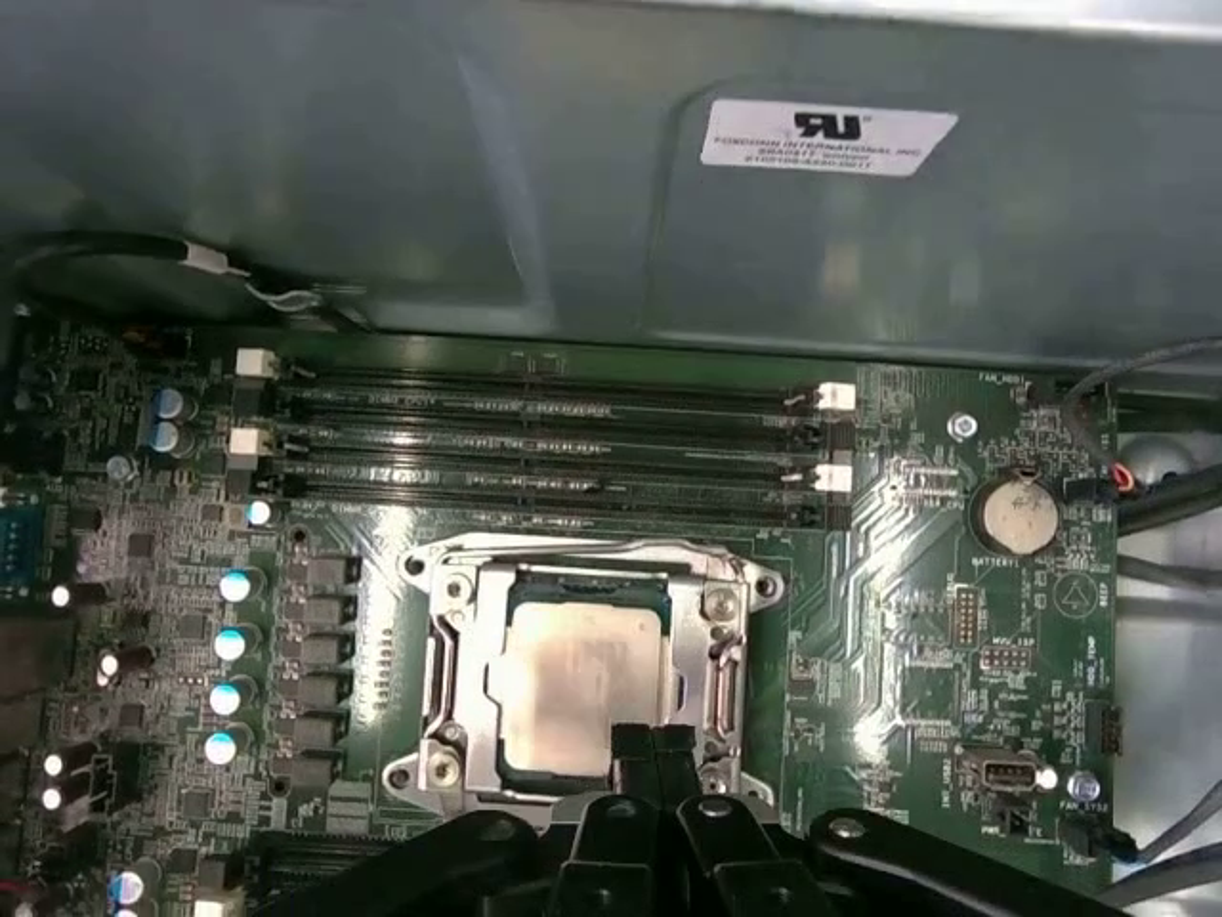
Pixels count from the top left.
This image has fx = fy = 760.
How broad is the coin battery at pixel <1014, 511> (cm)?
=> 2.3 cm.
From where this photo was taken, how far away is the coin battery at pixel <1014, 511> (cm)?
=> 19.9 cm.
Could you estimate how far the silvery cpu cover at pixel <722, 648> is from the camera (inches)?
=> 7.7 in.
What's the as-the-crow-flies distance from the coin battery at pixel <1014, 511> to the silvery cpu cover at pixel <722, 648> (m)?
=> 0.086 m.
